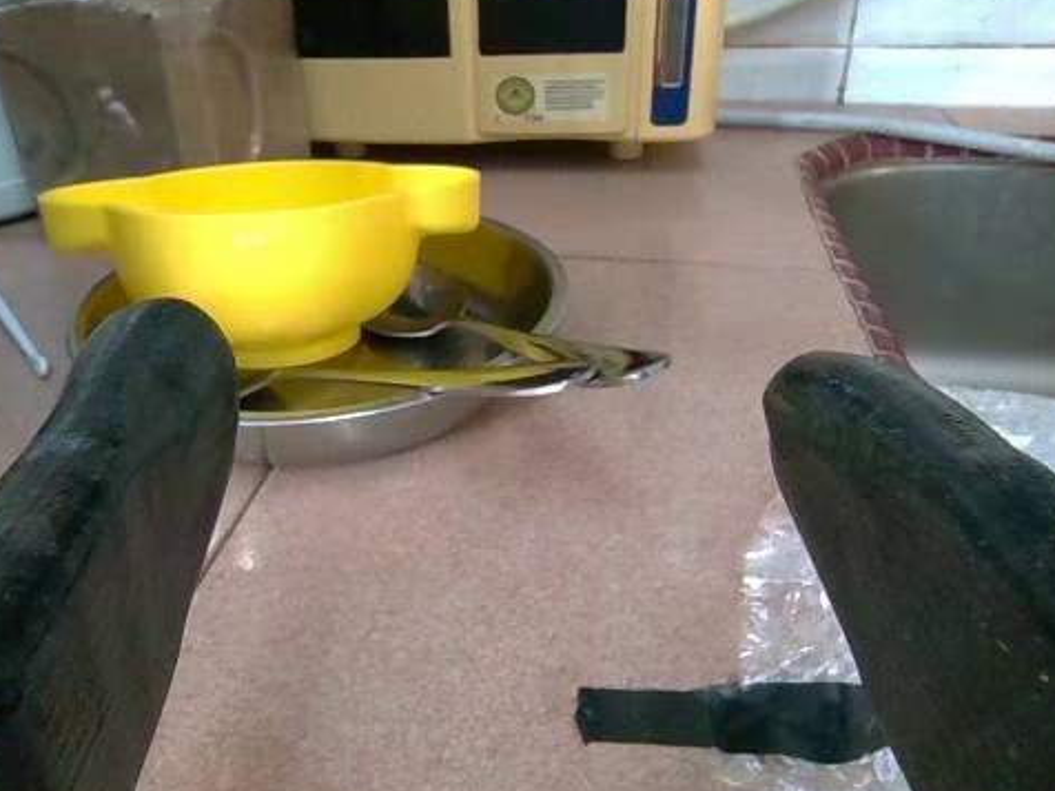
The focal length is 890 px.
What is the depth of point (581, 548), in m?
0.229
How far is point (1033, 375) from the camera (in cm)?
54.2
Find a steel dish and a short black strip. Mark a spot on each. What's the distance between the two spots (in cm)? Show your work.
Steel dish: at (513, 293), depth ≈ 32.2 cm
Short black strip: at (712, 716), depth ≈ 18.0 cm
Offset in the image plane ≈ 10.0 cm
Depth offset = 32.2 - 18.0 = 14.2 cm
Distance = √(offset in the image plane² + depth offset²) = √(10.0² + 14.2²) = 17.4 cm
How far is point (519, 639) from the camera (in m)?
0.204
